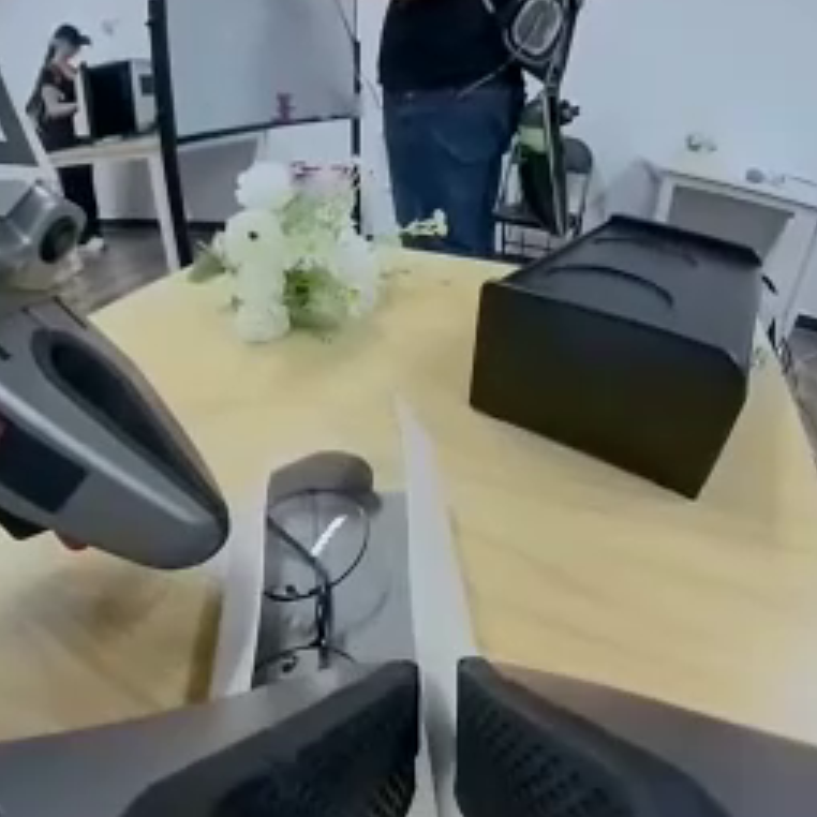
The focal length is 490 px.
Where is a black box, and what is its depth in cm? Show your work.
Position in the image: (612, 348)
Edges: (493, 280), (746, 384)
Size in pixels = √((746 - 493)² + (384 - 280)²) = 274 px
Actual size ≈ 13.5 cm
Depth = focal length × actual size / size in pixels = 490 × 13.5 / 274 = 24.1 cm
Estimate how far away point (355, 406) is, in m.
0.30
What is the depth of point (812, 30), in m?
1.73
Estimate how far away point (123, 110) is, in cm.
238.0
